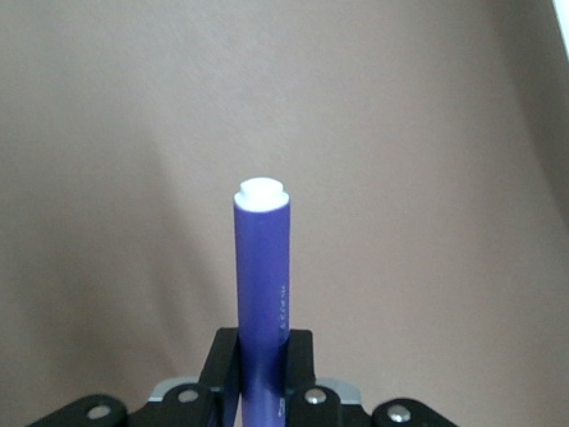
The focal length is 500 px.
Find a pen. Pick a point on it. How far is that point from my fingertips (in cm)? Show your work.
Where the fingertips would meet: pixel (263, 360), depth ~ 16.4 cm
Pen: pixel (264, 295), depth ~ 13.9 cm
Forward = object depth - fingertip depth = 13.9 - 16.4 = -2.5 cm
Right of the fingertips ~ 0.2 cm
Down from the fingertips ~ -2.8 cm
Straight-line distance = sqrt(forward**2 + right**2 + down**2) = sqrt((-2.5)**2 + 0.2**2 + (-2.8)**2) = 3.8 cm
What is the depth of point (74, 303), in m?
0.345
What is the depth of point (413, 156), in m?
0.390
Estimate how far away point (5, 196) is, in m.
0.330
